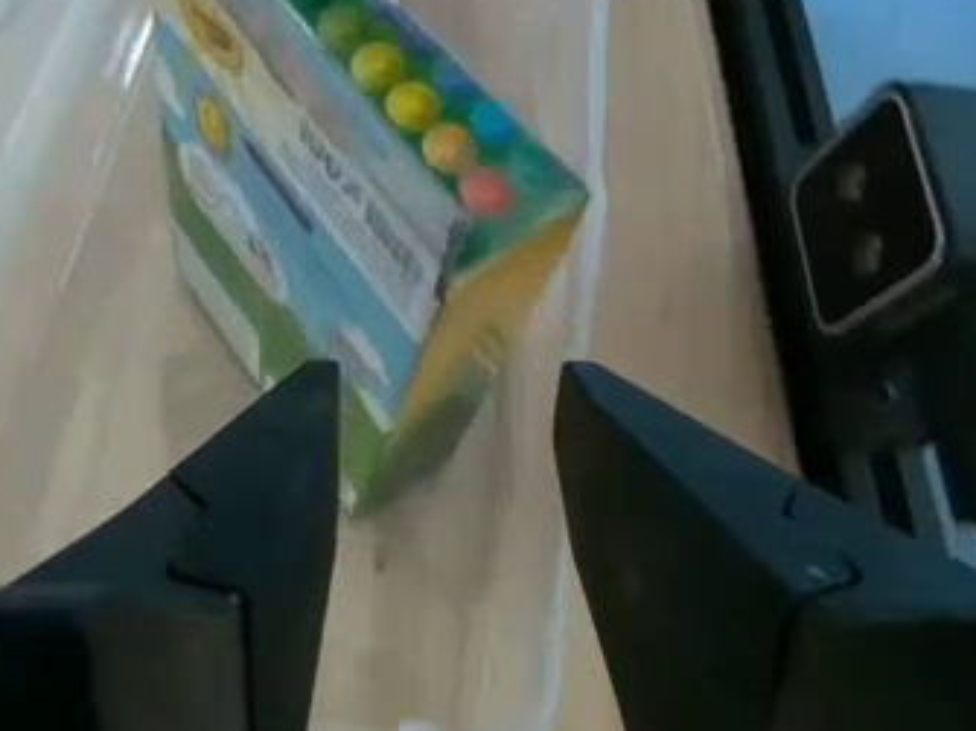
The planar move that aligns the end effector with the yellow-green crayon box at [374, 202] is one centimetre to the left and two centimetres up.
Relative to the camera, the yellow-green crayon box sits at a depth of thirteen centimetres.
